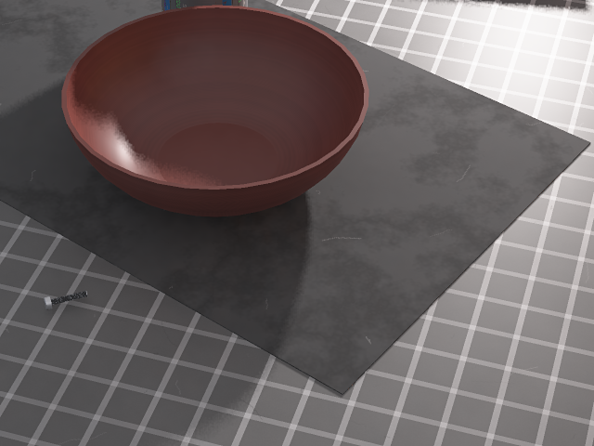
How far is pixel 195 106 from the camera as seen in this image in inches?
39.78

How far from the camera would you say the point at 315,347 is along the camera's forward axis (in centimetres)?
85.5

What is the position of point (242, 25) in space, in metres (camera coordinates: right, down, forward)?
(-0.037, -0.133, 1.012)

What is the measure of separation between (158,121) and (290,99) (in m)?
0.090

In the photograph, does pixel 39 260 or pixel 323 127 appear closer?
pixel 39 260

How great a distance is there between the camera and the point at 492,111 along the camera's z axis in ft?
3.364

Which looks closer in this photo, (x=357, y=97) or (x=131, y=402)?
(x=131, y=402)

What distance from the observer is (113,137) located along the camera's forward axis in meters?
0.969

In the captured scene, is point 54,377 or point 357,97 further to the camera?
point 357,97

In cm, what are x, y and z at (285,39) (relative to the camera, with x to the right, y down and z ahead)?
(-0.8, -12.3, 100.6)

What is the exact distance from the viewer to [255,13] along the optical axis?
3.299 feet

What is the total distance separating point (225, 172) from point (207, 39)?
106 mm

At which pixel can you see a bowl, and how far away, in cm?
(215,108), 101.1 cm

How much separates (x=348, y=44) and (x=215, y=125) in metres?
0.138

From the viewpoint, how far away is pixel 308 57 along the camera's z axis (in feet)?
3.275

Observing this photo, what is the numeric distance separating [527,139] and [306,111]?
15.0 centimetres

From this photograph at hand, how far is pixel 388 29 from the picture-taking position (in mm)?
1099

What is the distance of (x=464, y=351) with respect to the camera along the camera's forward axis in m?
0.856
